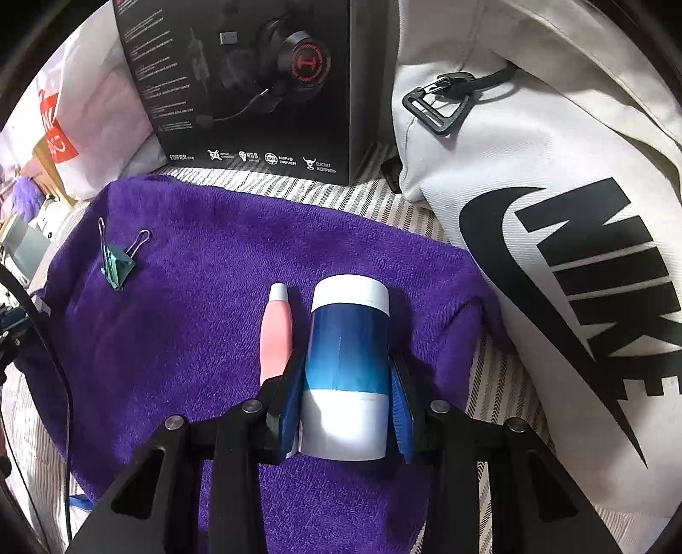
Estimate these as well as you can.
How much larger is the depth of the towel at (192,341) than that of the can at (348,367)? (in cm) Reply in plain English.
by 3.8 centimeters

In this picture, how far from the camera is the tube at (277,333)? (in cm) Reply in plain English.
About 12.2 centimeters.

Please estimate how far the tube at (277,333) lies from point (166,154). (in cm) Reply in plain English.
Estimated: 24.5 centimeters.

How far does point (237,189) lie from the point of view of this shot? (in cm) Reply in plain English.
Roughly 19.7 centimeters.

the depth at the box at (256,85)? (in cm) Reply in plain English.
The box at (256,85) sits about 12.7 centimeters away.

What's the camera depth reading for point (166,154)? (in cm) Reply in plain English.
20.4 centimeters from the camera.

